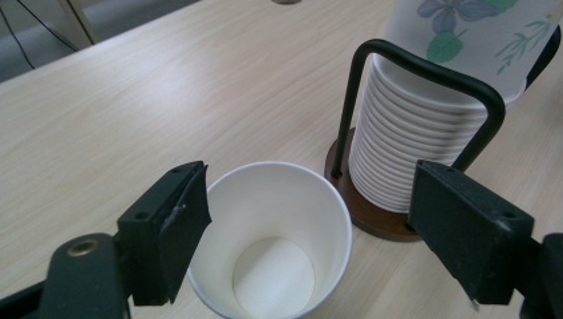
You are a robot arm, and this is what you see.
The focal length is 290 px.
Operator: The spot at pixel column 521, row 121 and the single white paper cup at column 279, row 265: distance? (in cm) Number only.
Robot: 26.7
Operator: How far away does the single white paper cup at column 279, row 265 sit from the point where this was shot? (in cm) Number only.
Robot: 19.1
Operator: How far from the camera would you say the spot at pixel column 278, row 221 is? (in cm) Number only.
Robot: 18.7
